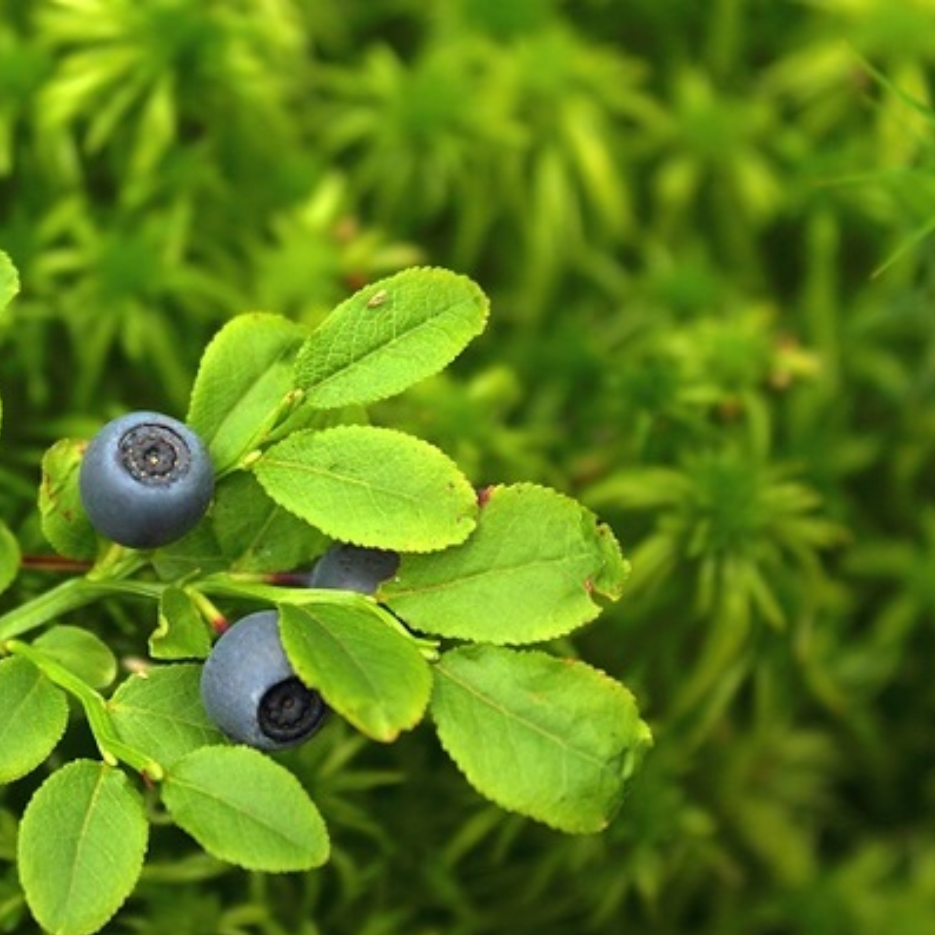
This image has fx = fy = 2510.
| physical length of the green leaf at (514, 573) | 0.6 inches |
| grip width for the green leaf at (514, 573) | 0.4 inches |
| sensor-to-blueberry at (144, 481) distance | 5.8 inches |
